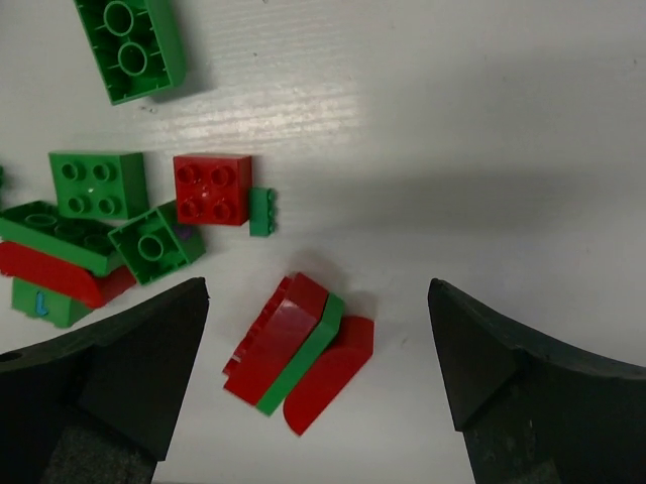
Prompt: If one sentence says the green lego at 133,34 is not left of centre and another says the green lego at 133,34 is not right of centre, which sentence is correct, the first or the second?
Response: the second

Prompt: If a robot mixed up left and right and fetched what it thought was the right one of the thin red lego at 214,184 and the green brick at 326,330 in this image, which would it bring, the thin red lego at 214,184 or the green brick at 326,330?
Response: the thin red lego

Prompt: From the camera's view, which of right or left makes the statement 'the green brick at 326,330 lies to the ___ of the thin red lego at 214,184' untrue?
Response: left

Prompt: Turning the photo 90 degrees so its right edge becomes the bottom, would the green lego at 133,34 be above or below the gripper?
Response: above

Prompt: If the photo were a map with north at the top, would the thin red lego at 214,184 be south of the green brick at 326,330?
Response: no

